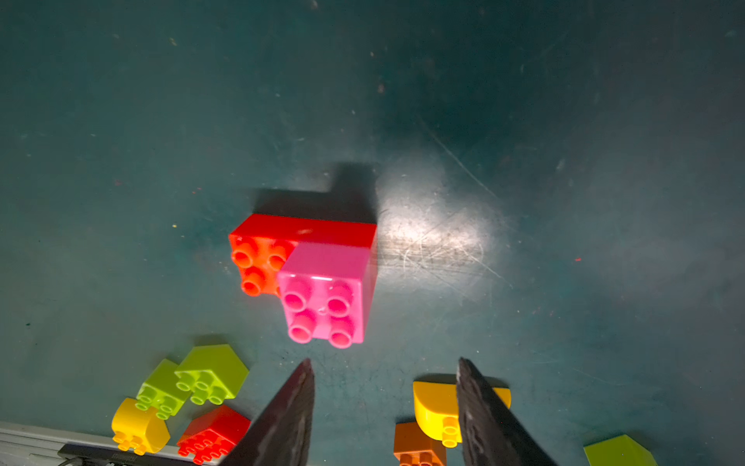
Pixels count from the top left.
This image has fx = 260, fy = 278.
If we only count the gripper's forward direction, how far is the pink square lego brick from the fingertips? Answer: 0.017 meters
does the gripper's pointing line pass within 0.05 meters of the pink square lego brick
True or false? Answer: true
